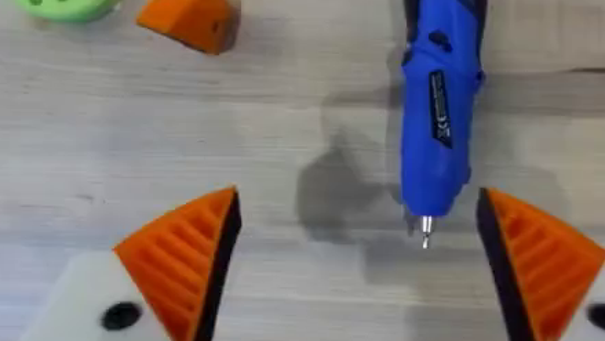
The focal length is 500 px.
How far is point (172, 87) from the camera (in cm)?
36.8
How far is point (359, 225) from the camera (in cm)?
37.7
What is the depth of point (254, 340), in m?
0.390
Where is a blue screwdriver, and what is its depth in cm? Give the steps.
Pixel: (444, 3)
Edge pixels: (405, 92), (475, 94)
Apparent size = sqrt((475 - 405)**2 + (94 - 92)**2) = 70 px
True size ~ 4.6 cm
Distance from the camera = focal length * true size / apparent size = 500 * 4.6 / 70 = 32.9 cm
